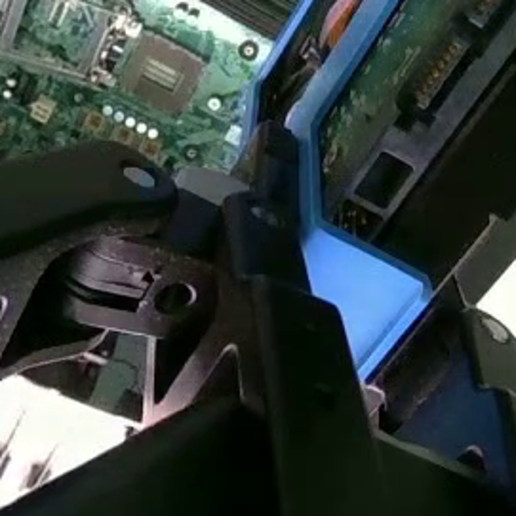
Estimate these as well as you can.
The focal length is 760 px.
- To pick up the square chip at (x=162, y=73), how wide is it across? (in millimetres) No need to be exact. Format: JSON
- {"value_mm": 41}
